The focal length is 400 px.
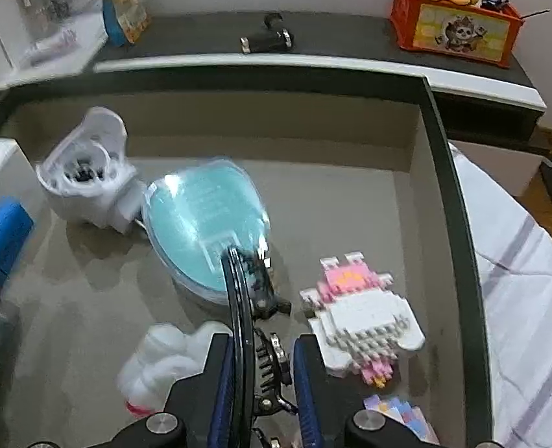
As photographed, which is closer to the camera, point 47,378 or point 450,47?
point 47,378

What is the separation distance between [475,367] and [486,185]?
15.4cm

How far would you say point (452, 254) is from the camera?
0.509 feet

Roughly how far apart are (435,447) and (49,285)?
202 mm

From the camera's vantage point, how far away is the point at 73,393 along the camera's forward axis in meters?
0.16

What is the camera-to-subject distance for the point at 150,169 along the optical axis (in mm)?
243

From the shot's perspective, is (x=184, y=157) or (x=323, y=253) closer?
(x=323, y=253)

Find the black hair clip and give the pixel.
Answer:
(246,297)

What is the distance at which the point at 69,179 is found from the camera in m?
0.18

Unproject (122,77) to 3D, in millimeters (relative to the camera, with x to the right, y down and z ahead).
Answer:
(-95, -93, 226)

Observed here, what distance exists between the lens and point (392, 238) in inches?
8.24

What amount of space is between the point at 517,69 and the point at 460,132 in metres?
0.29

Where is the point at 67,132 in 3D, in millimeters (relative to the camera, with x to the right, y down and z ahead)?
(-148, -68, 254)

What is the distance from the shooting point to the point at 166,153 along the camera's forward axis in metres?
0.25

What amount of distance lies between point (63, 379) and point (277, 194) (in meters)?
0.15

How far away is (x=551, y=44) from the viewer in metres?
1.01

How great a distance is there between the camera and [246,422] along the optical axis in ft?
0.33

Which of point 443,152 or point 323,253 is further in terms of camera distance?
point 323,253
